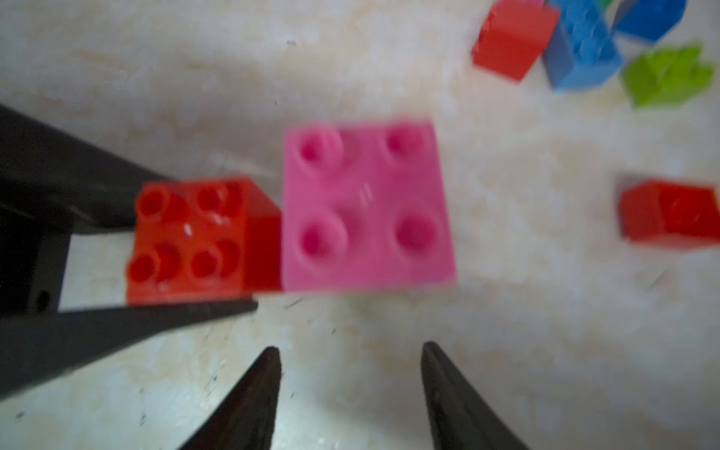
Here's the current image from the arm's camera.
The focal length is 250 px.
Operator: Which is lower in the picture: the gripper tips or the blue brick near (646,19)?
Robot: the gripper tips
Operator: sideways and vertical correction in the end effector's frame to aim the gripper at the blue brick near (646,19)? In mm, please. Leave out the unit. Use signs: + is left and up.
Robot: [-219, 126]
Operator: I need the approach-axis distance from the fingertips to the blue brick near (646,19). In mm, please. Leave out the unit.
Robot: 168
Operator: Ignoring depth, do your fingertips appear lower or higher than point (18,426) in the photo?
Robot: higher
